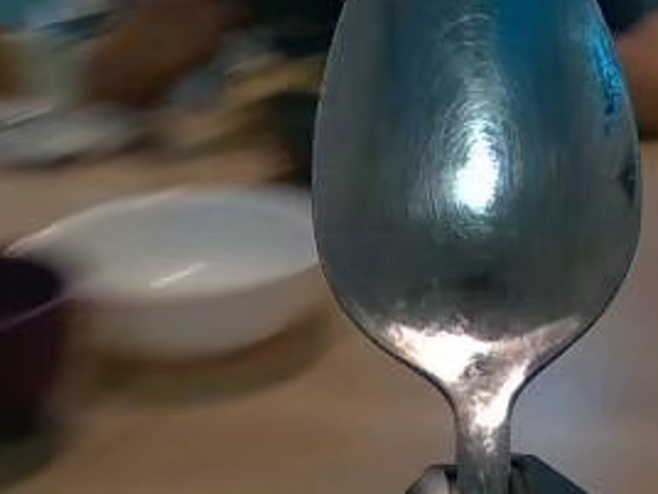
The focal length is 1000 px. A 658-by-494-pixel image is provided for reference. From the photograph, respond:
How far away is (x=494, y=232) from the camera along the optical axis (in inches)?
4.84

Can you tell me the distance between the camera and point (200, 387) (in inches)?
18.95

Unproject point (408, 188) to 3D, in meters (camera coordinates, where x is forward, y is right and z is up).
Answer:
(0.128, 0.010, 0.007)

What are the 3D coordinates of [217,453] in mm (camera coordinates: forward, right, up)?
(425, -49, -90)

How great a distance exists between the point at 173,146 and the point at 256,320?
523mm

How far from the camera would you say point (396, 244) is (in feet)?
0.42

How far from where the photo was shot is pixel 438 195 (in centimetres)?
12.6

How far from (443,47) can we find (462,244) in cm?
2.7

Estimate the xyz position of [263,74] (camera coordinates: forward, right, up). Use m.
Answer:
(0.974, -0.062, 0.162)

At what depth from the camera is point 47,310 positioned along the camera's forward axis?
0.42 metres

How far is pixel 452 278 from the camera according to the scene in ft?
0.41

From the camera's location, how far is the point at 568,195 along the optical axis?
0.12m

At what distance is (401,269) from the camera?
127 millimetres

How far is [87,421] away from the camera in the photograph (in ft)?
1.50
